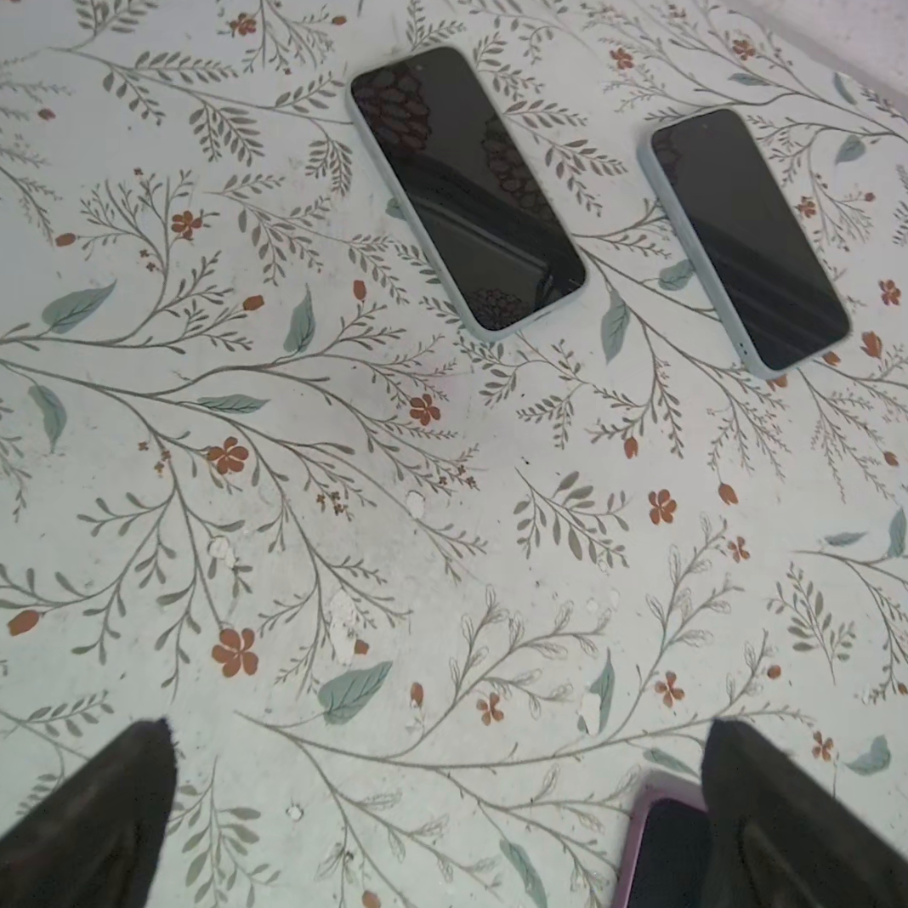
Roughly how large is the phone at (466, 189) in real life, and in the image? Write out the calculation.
Real size ≈ 14.8 cm
Edge pixels: (396, 61), (536, 317)
Size in pixels = √((536 − 396)² + (317 − 61)²) = 292 px
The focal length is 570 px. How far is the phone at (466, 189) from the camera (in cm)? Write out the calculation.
Distance = focal length × real size ÷ size in pixels = 570 × 14.8 ÷ 292 = 28.9 cm
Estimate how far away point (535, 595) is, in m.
0.263
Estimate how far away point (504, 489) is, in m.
0.272
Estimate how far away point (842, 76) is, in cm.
39.1
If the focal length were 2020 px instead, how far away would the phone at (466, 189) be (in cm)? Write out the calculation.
Distance = focal length × real size ÷ size in pixels = 2020 × 14.8 ÷ 292 = 102.4 cm
